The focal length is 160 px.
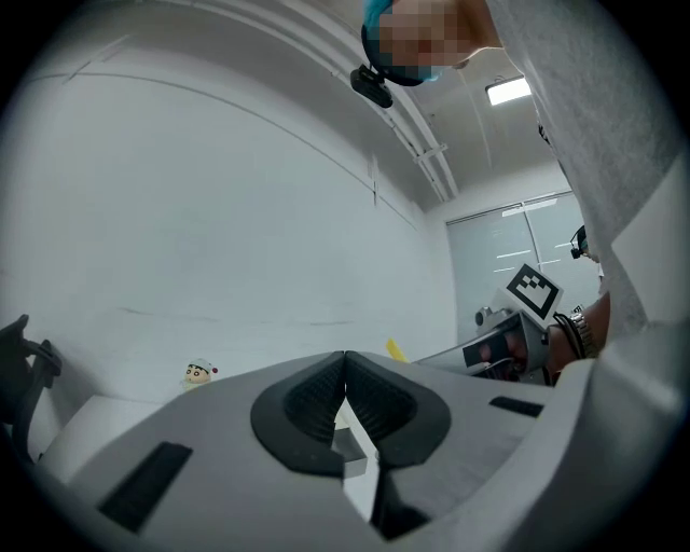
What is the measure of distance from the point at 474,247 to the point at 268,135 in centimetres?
230.0

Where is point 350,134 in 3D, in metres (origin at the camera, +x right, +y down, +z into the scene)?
(0.058, -1.215, 1.150)

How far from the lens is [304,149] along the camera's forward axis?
81.3 cm

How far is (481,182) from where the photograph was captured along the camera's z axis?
5.360 ft

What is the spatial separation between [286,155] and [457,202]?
7.289 feet

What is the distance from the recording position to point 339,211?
94.4 cm

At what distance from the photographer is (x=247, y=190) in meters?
0.594

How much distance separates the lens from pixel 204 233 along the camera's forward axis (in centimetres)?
47.6

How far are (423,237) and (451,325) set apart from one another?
113.5 centimetres

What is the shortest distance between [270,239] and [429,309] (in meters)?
1.775

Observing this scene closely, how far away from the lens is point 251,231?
0.601 m

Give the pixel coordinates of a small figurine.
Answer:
(198, 373)

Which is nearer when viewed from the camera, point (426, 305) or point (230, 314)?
point (230, 314)

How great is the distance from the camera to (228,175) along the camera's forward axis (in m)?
0.537

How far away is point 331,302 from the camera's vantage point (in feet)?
2.720

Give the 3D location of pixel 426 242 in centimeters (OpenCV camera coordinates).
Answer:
(104.2, -40.9, 191.2)

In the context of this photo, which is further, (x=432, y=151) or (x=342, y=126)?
(x=432, y=151)

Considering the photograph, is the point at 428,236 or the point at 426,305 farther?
the point at 428,236
